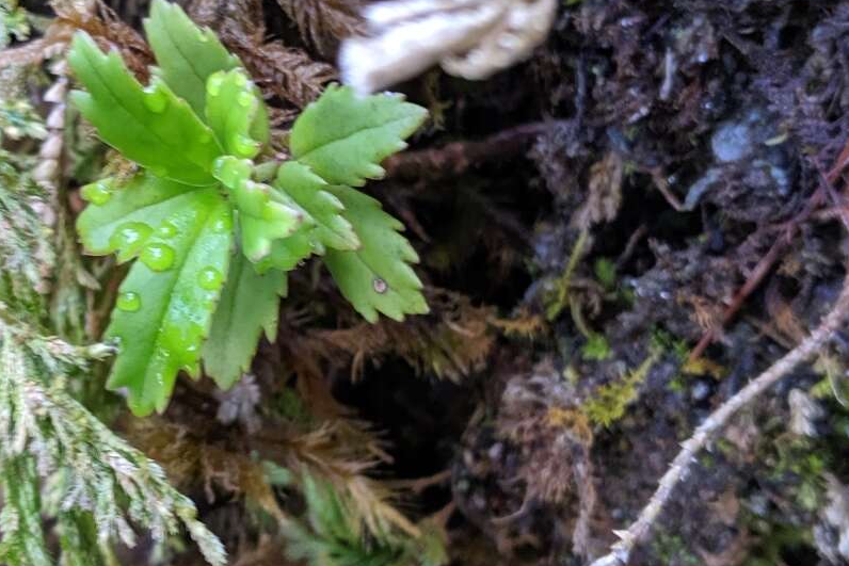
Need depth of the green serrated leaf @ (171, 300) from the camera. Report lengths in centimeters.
10 centimeters
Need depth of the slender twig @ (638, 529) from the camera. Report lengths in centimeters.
11 centimeters
